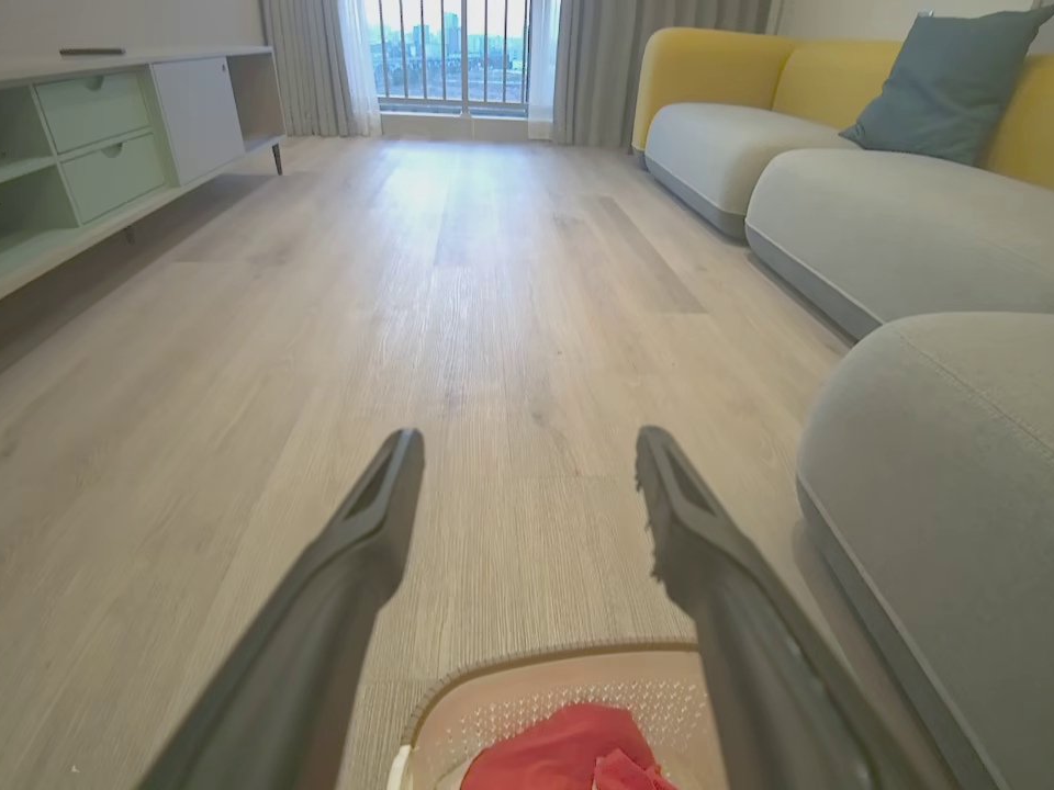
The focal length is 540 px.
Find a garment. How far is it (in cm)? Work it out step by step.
Position in the image: (546, 758)
Edges: (490, 746), (649, 746)
Apparent span = 649 - 490 = 159 px
True span: about 14.1 cm
Depth = focal length * true span / apparent span = 540 * 14.1 / 159 = 47.9 cm
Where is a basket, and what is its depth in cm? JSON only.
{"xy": [643, 678], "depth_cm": 46.7}
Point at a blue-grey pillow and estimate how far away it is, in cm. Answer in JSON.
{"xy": [931, 116], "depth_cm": 157.2}
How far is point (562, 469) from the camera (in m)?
0.861
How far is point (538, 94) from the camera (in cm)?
357.4
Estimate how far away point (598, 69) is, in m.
3.464
